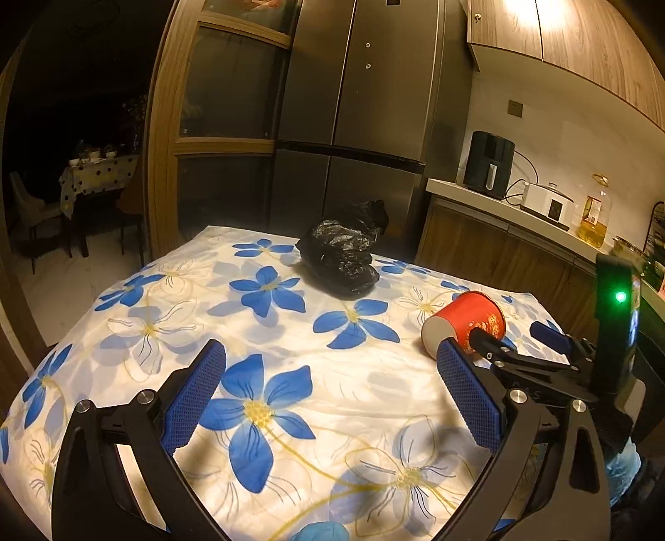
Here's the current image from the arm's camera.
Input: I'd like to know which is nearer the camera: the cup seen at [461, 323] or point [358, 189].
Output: The cup seen at [461, 323] is in front.
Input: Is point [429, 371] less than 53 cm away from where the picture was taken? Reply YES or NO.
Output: YES
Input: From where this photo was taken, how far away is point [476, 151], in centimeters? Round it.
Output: Maybe 97 cm.
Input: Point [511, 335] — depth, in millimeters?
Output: I'd say 303 mm.
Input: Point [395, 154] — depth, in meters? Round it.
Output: It's 0.79 m away.
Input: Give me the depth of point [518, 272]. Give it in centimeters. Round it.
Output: Approximately 75 cm.
